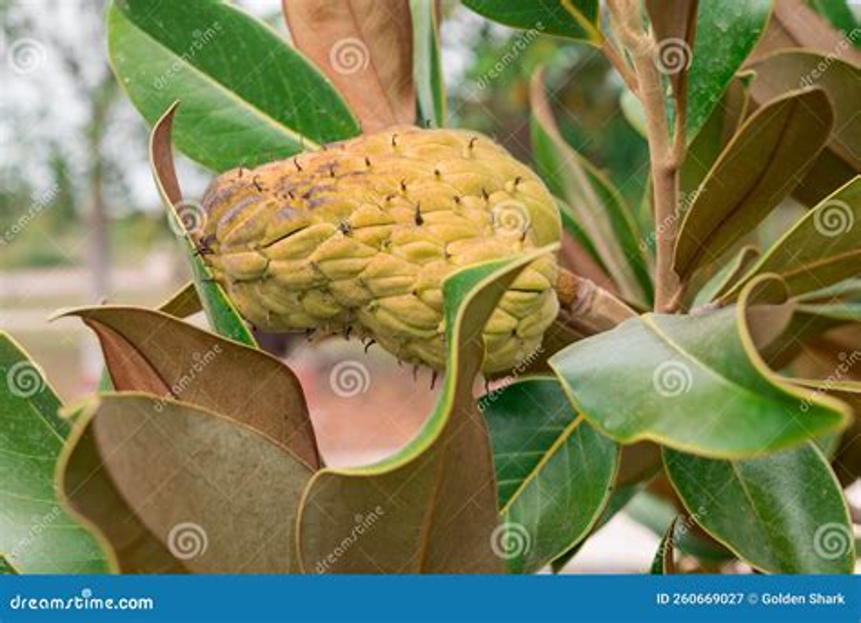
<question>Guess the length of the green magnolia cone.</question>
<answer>0.098 m</answer>
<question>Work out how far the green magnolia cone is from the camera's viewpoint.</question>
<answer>0.474 m</answer>
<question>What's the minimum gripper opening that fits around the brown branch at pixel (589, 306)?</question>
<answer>0.014 m</answer>
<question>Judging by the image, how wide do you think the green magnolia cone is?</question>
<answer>0.059 m</answer>
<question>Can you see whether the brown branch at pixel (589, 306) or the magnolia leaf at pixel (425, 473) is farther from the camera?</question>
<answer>the brown branch</answer>
